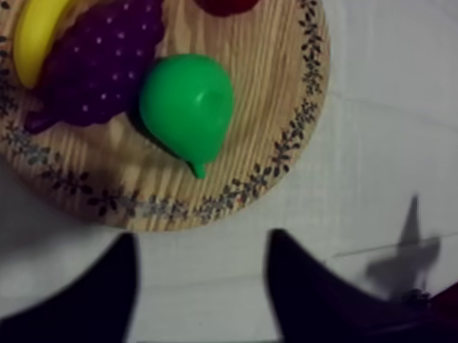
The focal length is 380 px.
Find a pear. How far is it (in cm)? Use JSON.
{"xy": [186, 106], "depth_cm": 25.2}
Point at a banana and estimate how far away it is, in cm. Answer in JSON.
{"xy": [42, 21], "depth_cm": 22.9}
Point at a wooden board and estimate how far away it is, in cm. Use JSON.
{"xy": [273, 78], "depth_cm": 33.9}
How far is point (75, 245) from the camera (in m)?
0.29
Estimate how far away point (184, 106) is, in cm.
25.2
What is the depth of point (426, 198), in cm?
45.9
